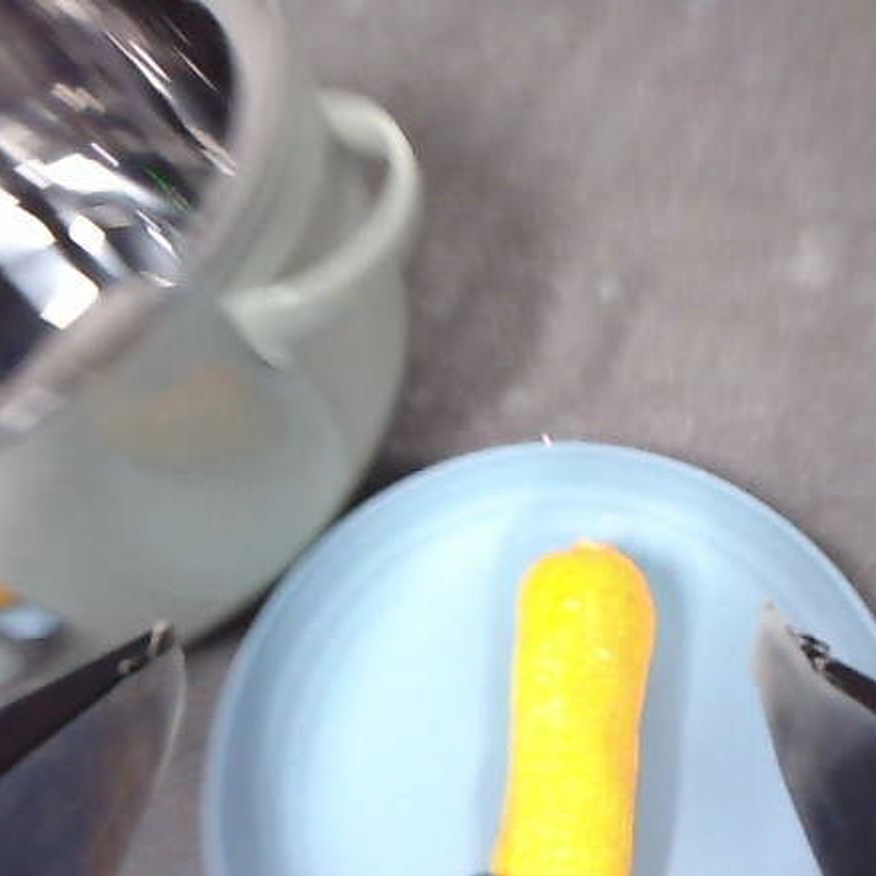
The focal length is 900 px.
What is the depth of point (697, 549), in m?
0.287
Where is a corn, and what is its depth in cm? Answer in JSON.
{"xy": [577, 729], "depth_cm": 24.1}
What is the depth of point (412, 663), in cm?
29.2
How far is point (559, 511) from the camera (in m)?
0.301
